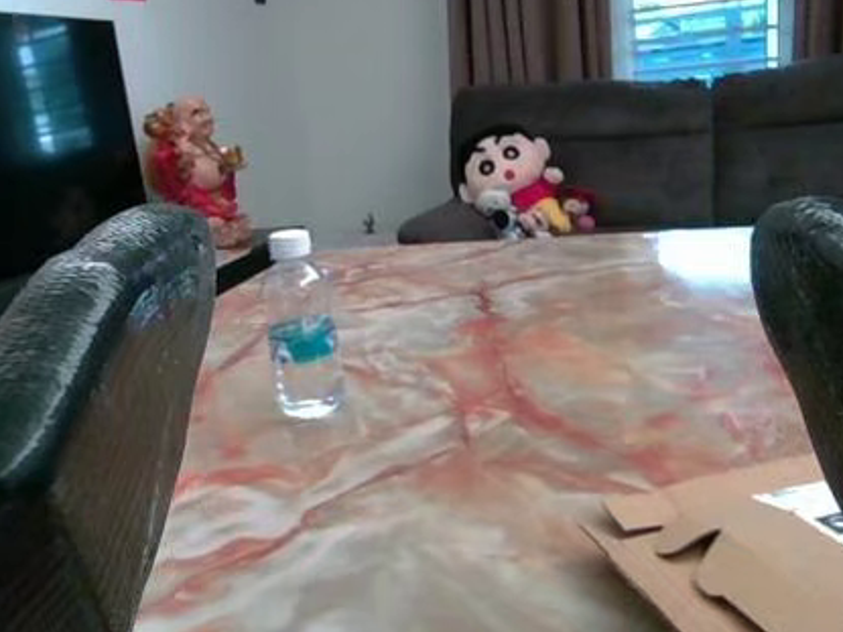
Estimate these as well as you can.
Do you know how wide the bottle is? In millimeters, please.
46

